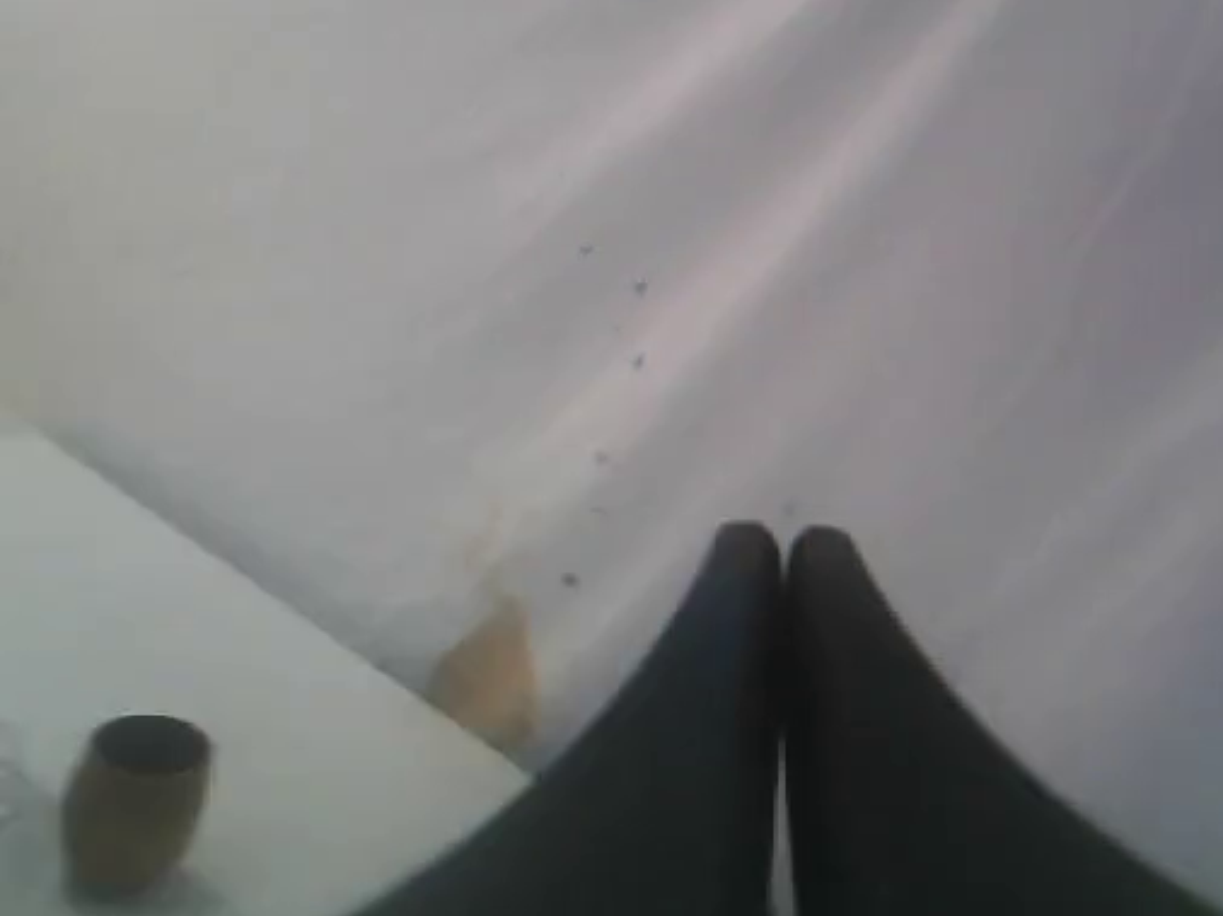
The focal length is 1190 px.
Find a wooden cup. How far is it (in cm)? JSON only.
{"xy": [138, 798], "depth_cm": 64.9}
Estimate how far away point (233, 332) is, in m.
1.14
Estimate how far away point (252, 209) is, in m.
1.07
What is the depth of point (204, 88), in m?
1.06
